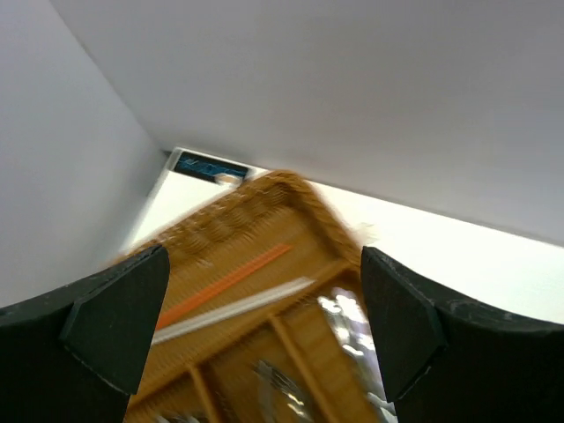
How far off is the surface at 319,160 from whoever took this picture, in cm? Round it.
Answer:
That's 39 centimeters.
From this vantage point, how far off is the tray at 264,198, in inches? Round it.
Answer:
Estimated at 15 inches.
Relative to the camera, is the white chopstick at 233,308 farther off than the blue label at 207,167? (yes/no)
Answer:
no
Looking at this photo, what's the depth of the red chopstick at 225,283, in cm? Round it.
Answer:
Estimated at 38 centimeters.
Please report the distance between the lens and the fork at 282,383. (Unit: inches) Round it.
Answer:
The camera is 13 inches from the fork at 282,383.
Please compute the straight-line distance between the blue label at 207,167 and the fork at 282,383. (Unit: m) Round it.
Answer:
roughly 0.27 meters
